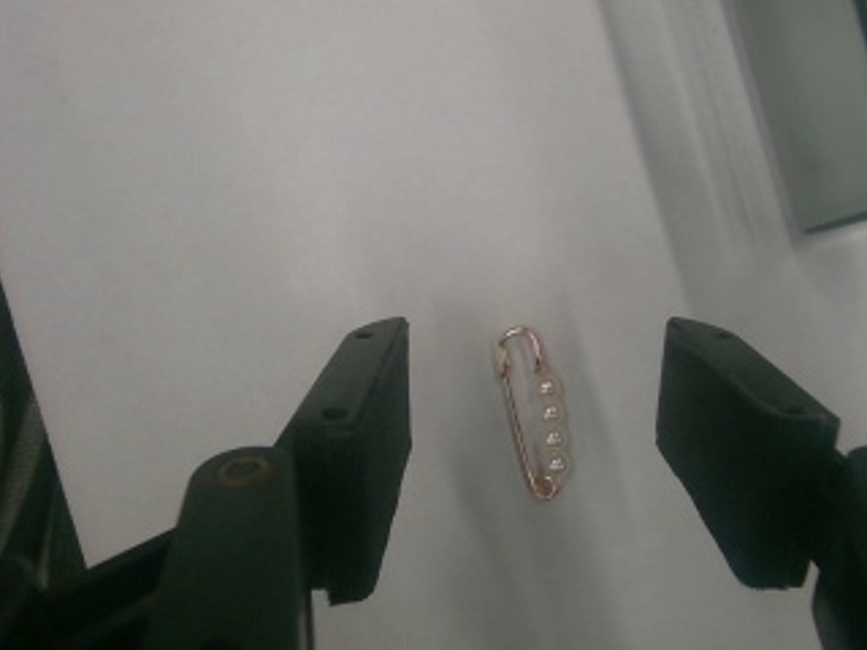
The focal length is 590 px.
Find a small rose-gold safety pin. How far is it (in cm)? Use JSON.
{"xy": [532, 413], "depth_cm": 13.0}
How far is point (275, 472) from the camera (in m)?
0.066
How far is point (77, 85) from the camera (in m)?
0.131
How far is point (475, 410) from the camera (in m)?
0.131
